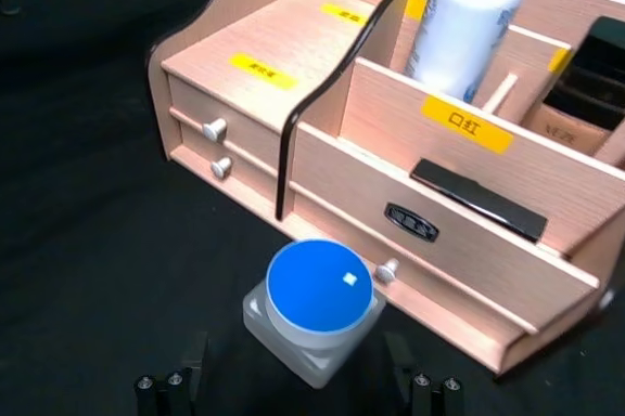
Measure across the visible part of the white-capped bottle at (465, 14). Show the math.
Real size ≈ 4.2 cm
Endpoints: (428, 2), (507, 28)
Apparent size = √((507 − 428)² + (28 − 2)²) = 83 px
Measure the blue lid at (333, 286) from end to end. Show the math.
Real size ≈ 5.2 cm
Endpoints: (267, 286), (372, 286)
Apparent size = 372 − 267 = 105 px
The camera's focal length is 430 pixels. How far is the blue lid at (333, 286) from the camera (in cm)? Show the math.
Distance from the camera = focal length × real size / apparent size = 430 × 5.2 / 105 = 21.3 cm
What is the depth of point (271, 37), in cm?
30.4
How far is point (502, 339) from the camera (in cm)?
24.1
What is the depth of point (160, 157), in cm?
33.7
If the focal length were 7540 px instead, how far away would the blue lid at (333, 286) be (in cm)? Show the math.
Distance from the camera = focal length × real size / apparent size = 7540 × 5.2 / 105 = 373.4 cm
